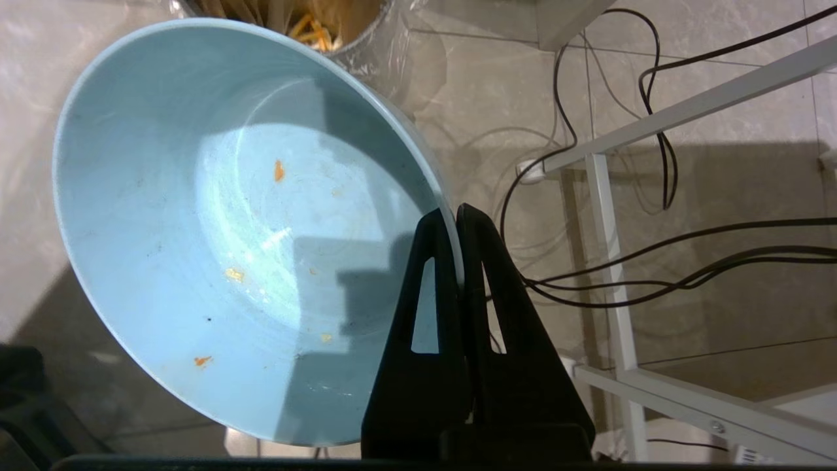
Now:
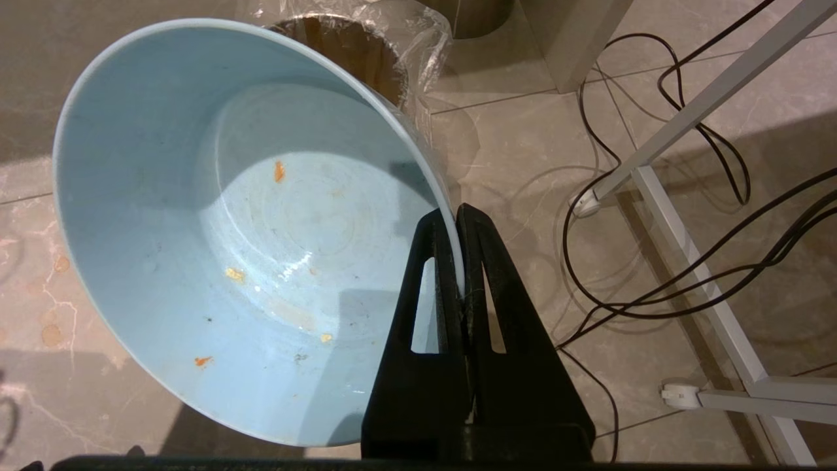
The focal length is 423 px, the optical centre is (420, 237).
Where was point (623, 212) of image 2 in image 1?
[562, 188]
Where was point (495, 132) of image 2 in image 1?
[465, 71]
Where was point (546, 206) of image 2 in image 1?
[494, 163]
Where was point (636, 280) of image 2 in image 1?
[554, 255]
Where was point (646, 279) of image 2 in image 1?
[563, 256]
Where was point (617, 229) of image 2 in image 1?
[552, 204]
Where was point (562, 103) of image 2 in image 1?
[539, 60]
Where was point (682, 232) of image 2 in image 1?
[612, 228]
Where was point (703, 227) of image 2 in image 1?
[625, 221]
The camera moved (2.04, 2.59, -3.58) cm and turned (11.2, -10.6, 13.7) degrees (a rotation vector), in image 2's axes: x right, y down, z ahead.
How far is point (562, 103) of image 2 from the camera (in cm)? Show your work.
In image 1: (539, 60)
Lens distortion: small
Without the rotation = (539, 60) rotated by (-11.2, 10.6, -13.7) degrees = (580, 111)
Shift in x = 580 − 562 = 18 px
Pixels from centre = 580 − 420 = 160 px
Depth = (focal length × move right − pixels from centre × move ahead) ÷ shift = (423 × 2.04 − 160 × (-3.58)) ÷ 18 = (862.92 − (-572.8)) ÷ 18 = 1435.72 ÷ 18 = 79.8 cm
